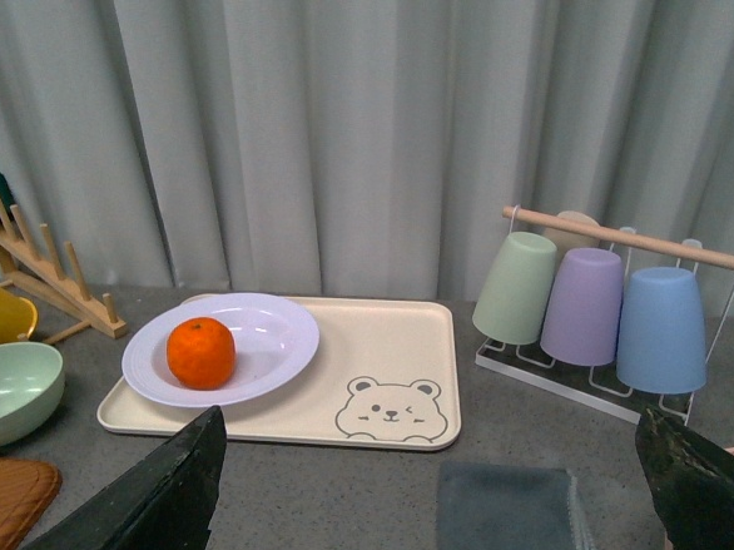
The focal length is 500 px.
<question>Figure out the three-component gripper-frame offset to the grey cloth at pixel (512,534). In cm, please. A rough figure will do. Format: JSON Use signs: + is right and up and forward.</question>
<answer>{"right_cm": 10, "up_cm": -29, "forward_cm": 18}</answer>
